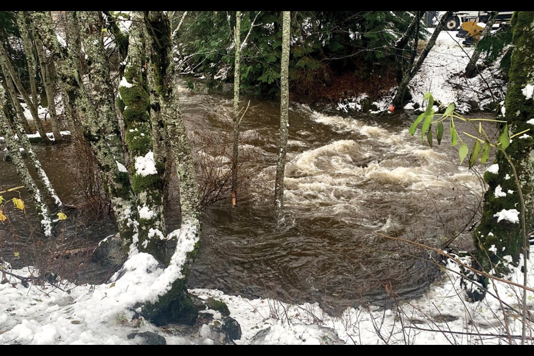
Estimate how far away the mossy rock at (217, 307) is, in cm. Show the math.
Edge pixels: (204, 301), (230, 312)
Actual span: about 42.2 cm
Apparent span = sqrt((230 - 204)^2 + (312 - 301)^2) = 28 px
Focal length: about 330 px
Depth = focal length * actual span / apparent span = 330 * 42.2 / 28 = 497.4 cm
